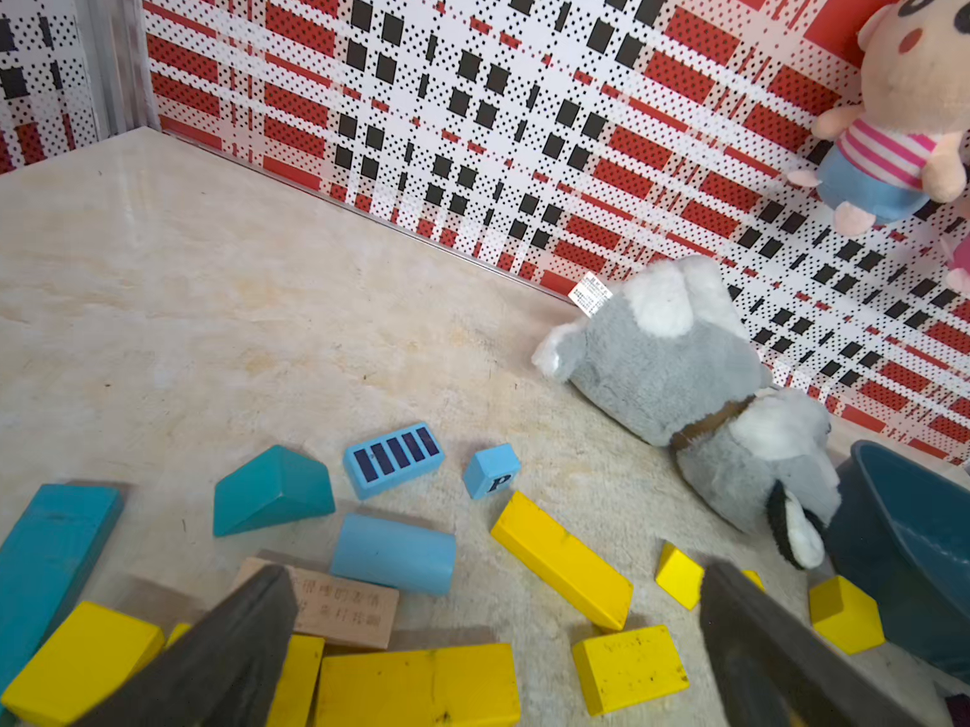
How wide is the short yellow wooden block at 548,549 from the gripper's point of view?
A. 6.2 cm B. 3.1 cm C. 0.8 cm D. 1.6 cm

B

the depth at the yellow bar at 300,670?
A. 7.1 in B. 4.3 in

A

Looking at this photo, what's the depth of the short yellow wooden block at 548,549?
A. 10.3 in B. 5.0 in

A

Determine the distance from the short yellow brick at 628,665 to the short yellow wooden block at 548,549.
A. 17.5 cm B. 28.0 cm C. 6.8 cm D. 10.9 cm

C

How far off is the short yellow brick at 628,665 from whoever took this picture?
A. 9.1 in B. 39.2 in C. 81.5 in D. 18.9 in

A

